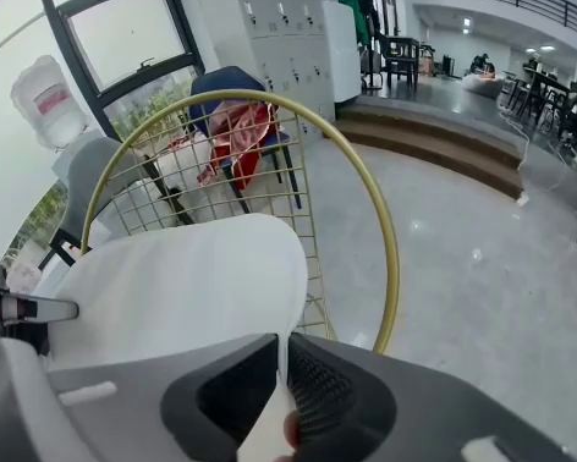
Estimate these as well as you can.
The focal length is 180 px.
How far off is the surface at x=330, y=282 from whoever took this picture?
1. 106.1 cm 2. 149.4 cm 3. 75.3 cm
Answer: 3
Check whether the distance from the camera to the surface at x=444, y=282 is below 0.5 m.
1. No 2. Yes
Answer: 1
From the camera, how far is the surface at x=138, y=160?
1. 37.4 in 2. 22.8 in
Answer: 2
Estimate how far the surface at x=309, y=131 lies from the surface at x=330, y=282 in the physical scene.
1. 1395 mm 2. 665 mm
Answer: 1
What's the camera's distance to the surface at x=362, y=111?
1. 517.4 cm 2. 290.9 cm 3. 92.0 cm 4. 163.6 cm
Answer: 4
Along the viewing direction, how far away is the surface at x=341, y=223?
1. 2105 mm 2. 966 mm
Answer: 2
